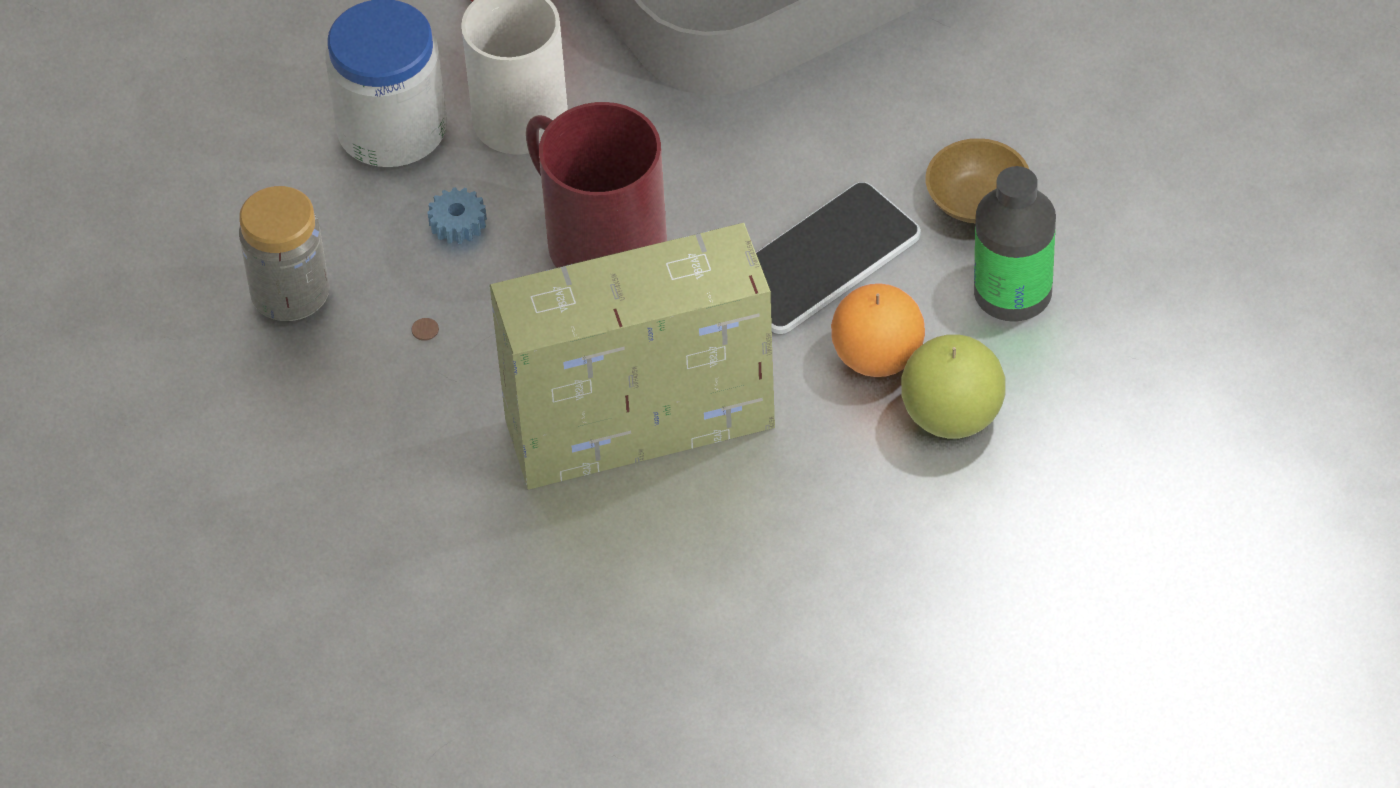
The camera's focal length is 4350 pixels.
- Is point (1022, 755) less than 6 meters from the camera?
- Yes.
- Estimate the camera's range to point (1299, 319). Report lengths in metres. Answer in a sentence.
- The estimated depth of point (1299, 319) from the camera is 3.25 meters.
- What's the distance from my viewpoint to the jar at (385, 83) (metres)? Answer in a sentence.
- The distance from the camera to the jar at (385, 83) comes out to 3.29 meters.
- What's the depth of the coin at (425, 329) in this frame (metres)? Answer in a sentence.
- From the viewpoint of this photo, the coin at (425, 329) is 3.27 meters away.
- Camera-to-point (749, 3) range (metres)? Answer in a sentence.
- The camera is separated from point (749, 3) by 3.46 meters.
